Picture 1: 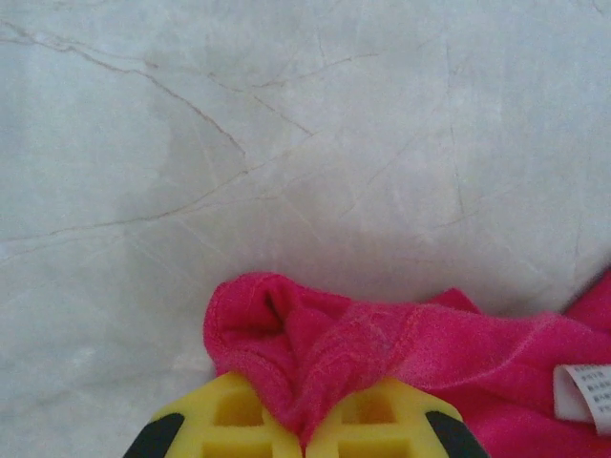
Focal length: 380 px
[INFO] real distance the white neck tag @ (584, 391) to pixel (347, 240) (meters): 0.08
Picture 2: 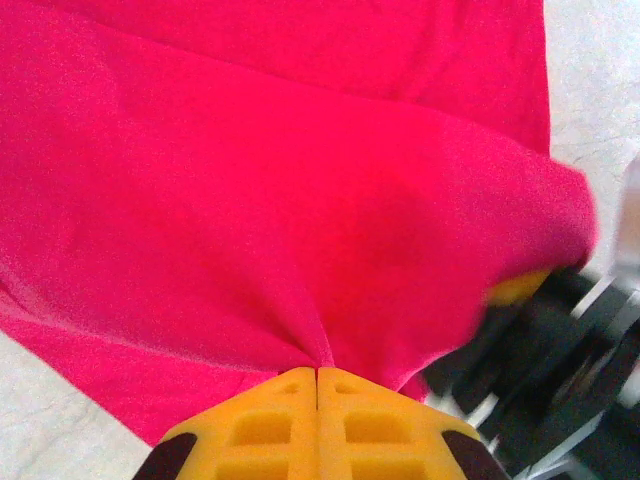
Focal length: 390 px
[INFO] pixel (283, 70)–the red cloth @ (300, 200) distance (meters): 0.08
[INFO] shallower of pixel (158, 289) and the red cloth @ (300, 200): pixel (158, 289)
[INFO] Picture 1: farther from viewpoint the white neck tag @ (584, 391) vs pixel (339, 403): white neck tag @ (584, 391)
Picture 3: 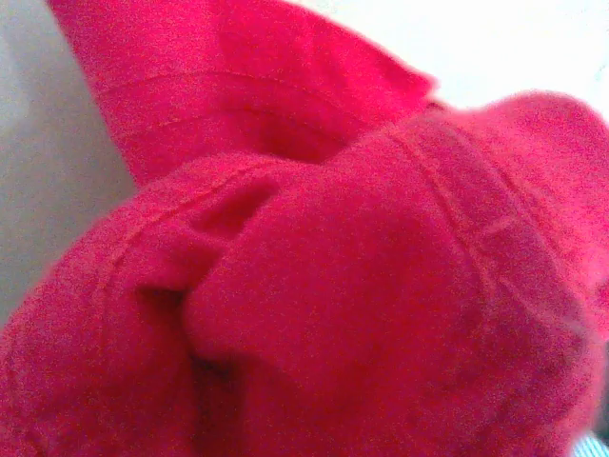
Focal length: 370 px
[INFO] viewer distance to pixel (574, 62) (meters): 0.35
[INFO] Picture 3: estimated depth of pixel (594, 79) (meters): 0.43
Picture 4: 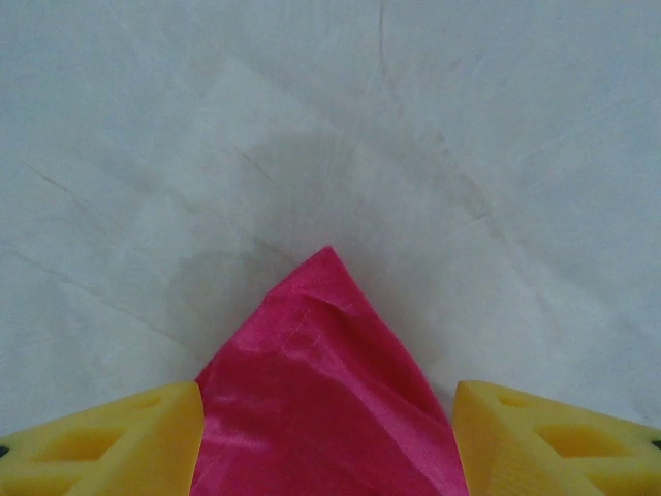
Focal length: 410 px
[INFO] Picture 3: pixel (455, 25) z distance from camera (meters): 0.18
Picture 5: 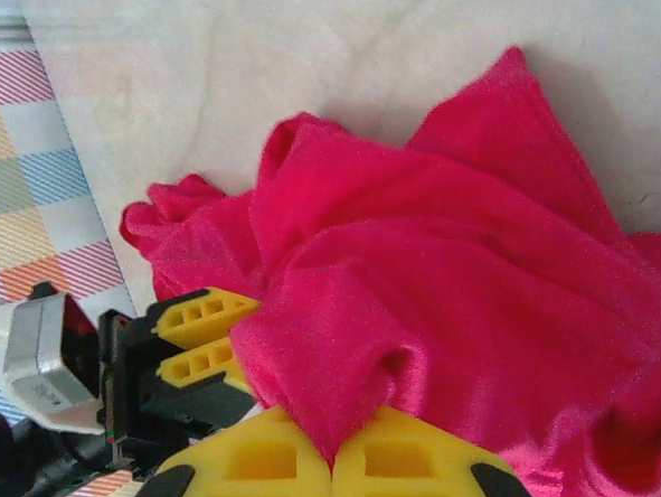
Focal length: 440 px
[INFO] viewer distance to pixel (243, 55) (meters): 0.31
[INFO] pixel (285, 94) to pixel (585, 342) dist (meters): 0.23
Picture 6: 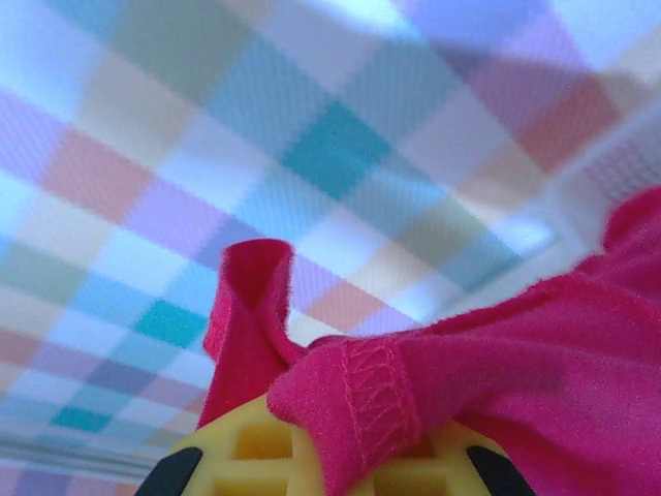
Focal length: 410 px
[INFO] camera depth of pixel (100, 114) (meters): 0.37
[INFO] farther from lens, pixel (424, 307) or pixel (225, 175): pixel (424, 307)
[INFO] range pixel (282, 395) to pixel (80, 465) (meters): 0.96
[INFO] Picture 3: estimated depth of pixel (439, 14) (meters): 0.16
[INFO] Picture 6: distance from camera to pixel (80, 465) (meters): 0.80
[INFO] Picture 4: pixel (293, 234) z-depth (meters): 0.11
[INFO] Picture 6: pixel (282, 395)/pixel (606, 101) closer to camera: pixel (282, 395)
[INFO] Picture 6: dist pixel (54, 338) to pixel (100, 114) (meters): 0.37
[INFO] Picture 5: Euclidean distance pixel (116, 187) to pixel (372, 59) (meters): 0.50
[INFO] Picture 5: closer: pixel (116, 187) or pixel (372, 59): pixel (372, 59)
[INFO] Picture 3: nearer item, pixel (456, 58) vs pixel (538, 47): pixel (456, 58)
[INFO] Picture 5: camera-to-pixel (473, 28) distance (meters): 0.19
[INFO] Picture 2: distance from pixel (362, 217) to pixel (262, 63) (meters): 0.11
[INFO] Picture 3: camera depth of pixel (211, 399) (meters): 0.07
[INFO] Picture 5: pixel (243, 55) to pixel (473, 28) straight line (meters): 0.18
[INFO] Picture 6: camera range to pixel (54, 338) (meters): 0.57
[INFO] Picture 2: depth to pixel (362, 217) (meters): 0.23
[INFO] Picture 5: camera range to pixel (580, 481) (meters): 0.17
